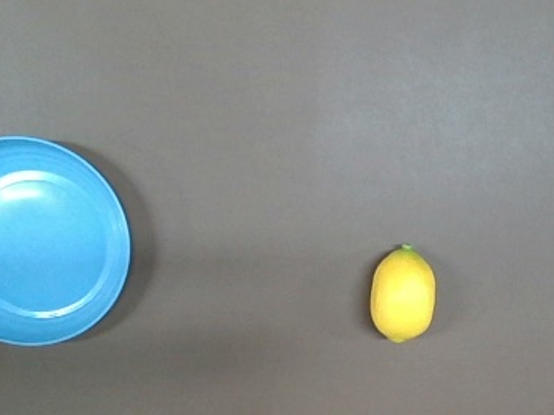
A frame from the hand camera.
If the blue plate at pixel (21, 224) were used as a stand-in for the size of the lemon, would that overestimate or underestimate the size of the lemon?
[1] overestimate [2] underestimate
1
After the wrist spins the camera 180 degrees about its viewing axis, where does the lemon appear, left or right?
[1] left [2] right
1
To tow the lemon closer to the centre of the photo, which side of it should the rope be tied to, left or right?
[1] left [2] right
1
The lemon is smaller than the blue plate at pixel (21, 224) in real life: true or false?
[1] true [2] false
1
